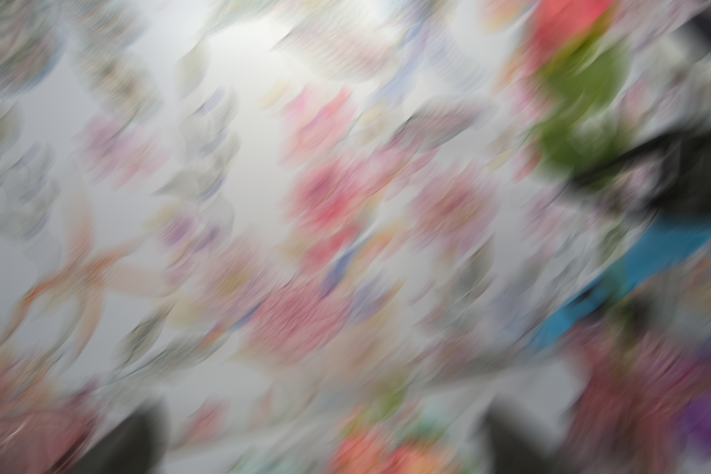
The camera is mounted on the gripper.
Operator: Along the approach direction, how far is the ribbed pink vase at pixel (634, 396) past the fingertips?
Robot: About 120 mm
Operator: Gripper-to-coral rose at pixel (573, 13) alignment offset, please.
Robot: Right: 185 mm / up: 117 mm
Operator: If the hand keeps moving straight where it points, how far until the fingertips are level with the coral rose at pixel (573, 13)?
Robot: About 223 mm
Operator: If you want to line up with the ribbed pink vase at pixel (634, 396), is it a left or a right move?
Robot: Right
